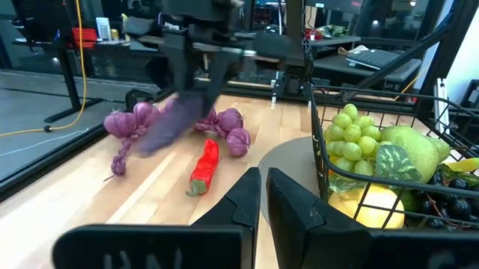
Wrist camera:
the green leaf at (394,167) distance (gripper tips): 8.3 in.
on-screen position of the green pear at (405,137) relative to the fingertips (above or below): Above.
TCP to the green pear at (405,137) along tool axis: 7.0 in.
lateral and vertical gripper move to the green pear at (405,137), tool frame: Right 7.4 in, down 1.8 in.
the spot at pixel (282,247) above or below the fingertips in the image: Below.
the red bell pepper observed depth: 14.4 in.
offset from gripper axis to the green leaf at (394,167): Right 6.0 in, down 2.5 in.
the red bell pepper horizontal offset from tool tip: Left 2.8 in.
